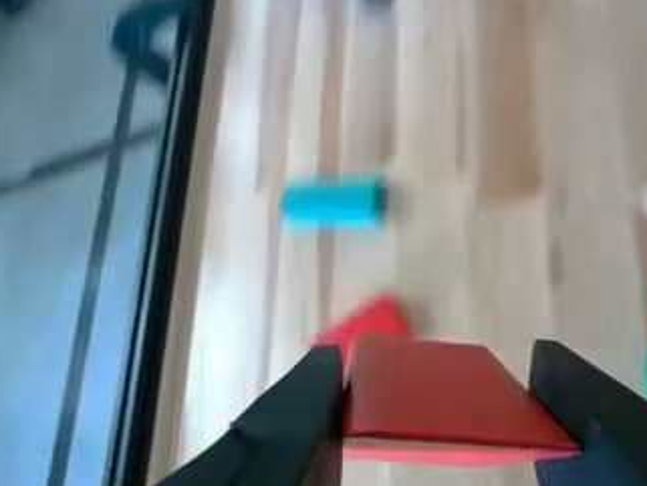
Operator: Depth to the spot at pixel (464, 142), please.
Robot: 15.3in.
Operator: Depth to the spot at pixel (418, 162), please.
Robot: 15.9in.
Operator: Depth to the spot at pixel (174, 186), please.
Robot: 20.6in.
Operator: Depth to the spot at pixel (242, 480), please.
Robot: 2.5in.
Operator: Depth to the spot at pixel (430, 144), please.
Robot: 15.8in.
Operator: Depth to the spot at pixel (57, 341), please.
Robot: 83.5in.
